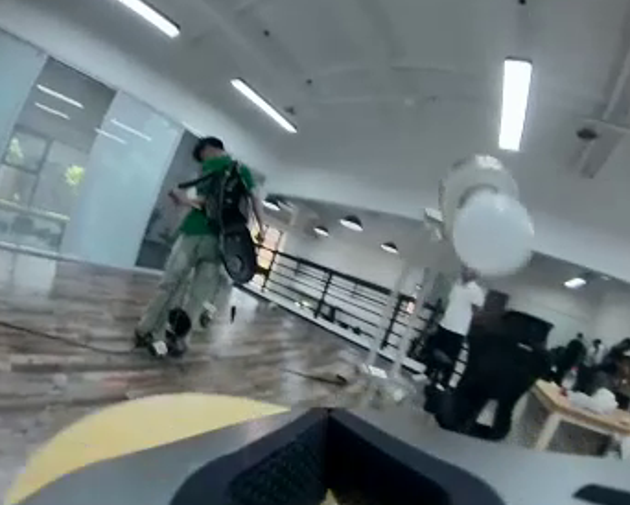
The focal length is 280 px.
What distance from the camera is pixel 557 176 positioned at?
9.942 feet

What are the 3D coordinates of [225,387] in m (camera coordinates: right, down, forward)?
(-0.641, 0.957, 1.801)

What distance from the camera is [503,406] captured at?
1.275m

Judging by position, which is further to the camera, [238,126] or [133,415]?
[238,126]

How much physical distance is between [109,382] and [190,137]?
4.001 m

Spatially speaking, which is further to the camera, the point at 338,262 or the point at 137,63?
the point at 338,262

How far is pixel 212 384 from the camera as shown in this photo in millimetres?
1792

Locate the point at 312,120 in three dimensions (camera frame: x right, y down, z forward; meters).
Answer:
(-0.065, -2.627, 5.285)

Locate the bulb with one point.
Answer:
[489,229]

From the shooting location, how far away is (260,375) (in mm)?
2206

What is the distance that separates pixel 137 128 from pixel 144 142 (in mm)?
240

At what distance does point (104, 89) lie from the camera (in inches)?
116.64

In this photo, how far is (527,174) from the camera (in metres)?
3.253

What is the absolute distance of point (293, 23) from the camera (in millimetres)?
3030

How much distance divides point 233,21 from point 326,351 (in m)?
4.525

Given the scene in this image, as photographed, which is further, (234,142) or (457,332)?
(234,142)

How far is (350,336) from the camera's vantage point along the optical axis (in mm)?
4454

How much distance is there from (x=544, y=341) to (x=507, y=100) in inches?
75.49
